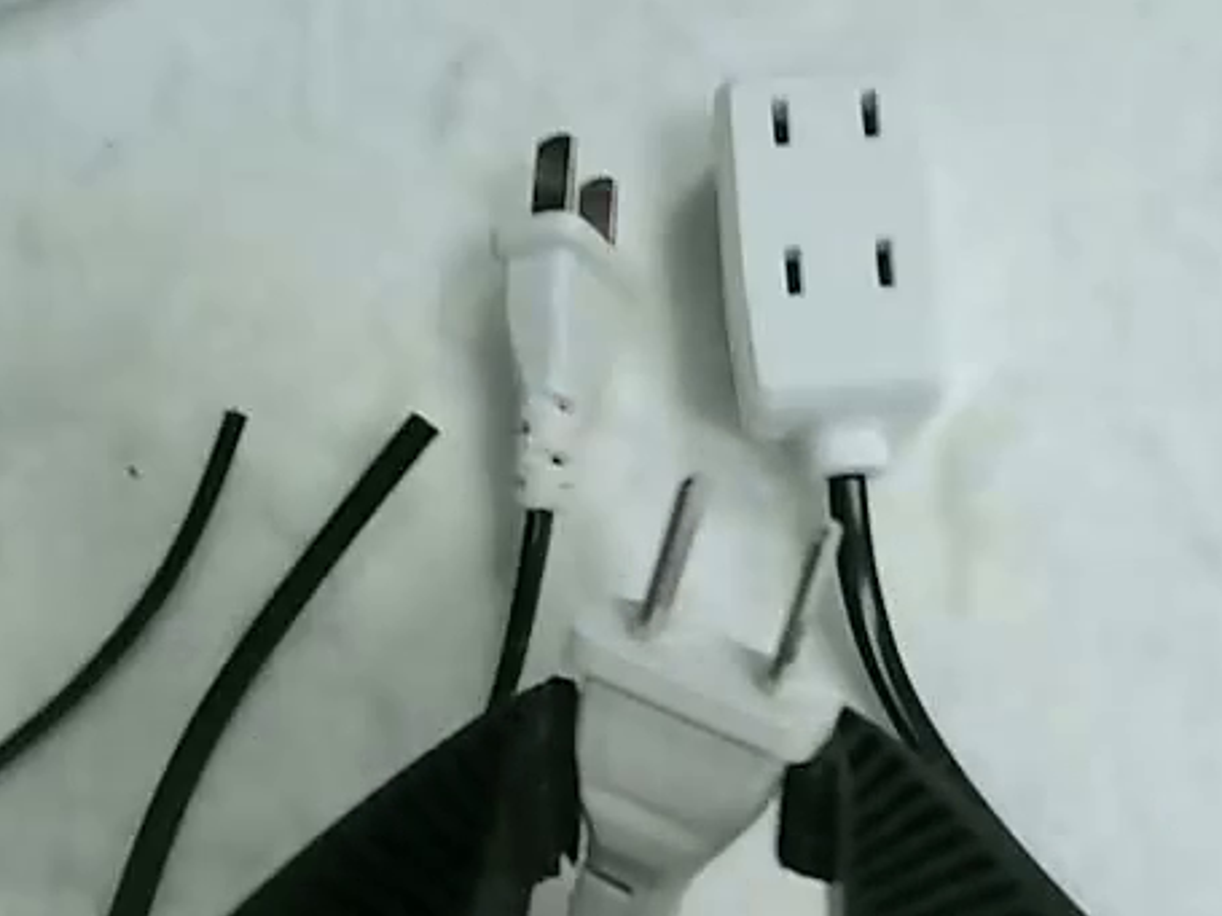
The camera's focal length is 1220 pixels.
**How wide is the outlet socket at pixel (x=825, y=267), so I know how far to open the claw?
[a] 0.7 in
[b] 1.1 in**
b

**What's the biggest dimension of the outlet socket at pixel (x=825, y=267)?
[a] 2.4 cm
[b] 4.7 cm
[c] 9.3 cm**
b

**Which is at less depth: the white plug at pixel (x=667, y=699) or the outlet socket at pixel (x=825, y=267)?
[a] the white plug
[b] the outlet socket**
a

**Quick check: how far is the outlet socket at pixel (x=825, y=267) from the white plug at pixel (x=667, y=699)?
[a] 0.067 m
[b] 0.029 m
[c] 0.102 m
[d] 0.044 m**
a

